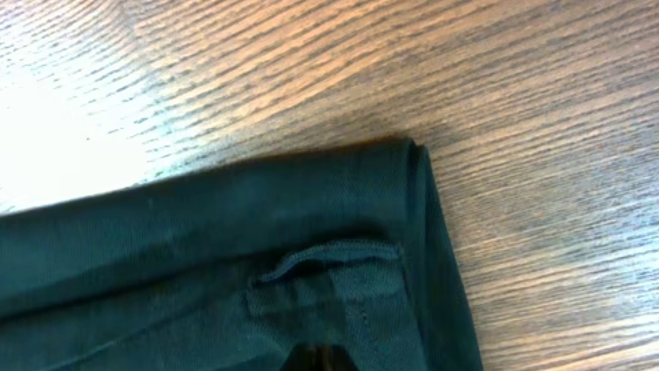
The spot at pixel [124, 307] is less than 40 cm from camera, true? -> yes
how far is it the spot at pixel [391, 197] to the spot at pixel [241, 98] -> Estimated: 5.9 cm.
Check whether the distance from the camera to the spot at pixel [391, 197] exceeds 8 cm. -> yes
